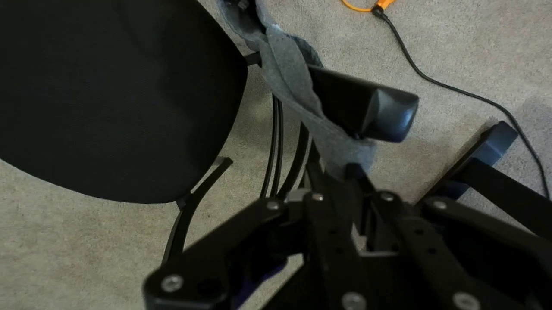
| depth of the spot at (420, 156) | 108.7 centimetres |
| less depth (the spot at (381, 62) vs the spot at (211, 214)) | the spot at (381, 62) |
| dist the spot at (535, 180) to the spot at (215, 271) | 137.2 centimetres |
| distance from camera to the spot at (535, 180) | 110.6 centimetres |
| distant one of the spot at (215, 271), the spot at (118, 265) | the spot at (118, 265) |
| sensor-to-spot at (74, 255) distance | 124.3 centimetres |
